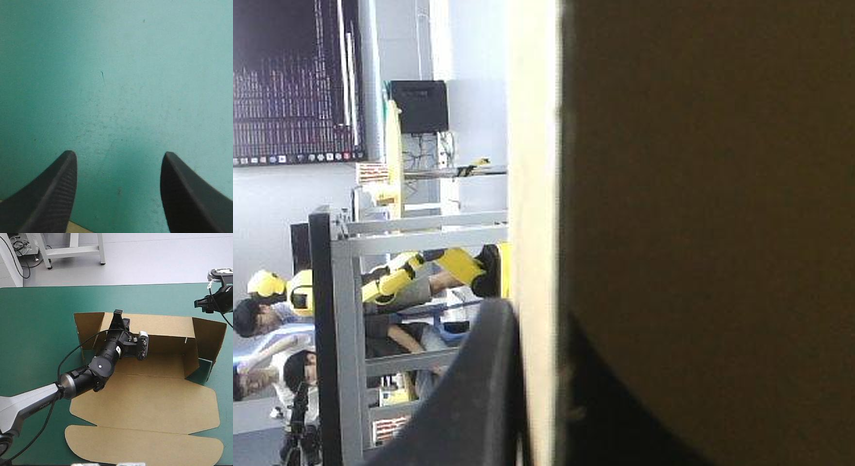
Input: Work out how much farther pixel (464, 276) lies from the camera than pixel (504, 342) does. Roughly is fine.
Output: 2.8 m
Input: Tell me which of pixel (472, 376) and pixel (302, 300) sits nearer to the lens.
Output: Pixel (472, 376)
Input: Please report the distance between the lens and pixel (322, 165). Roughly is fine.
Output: 4.5 m
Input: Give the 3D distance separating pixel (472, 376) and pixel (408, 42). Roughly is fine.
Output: 4.6 m
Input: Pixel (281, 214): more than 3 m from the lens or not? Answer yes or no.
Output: Yes
